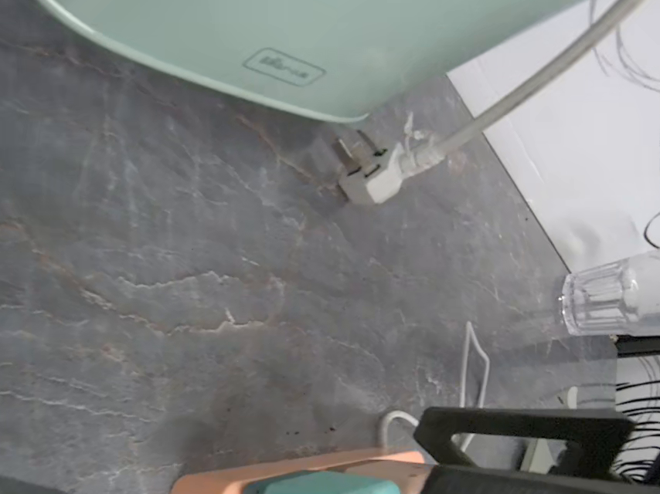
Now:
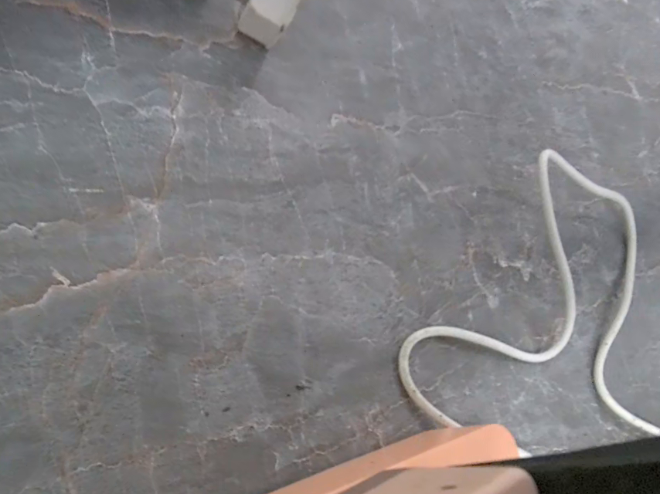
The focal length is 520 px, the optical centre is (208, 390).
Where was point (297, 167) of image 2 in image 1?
[351, 284]
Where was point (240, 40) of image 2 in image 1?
[338, 191]
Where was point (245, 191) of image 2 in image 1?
[325, 291]
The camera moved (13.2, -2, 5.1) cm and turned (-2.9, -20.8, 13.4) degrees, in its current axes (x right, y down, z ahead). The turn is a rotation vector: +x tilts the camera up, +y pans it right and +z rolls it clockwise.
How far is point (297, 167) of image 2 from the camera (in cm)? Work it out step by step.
Same point in image 1: (351, 284)
Lens distortion: small, but non-square pixels can throw off triangulation
Depth by eye ≈ 20.2 cm
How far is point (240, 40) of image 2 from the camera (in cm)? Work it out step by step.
Same point in image 1: (338, 191)
Lens distortion: small, but non-square pixels can throw off triangulation
Depth by eye ≈ 20.0 cm
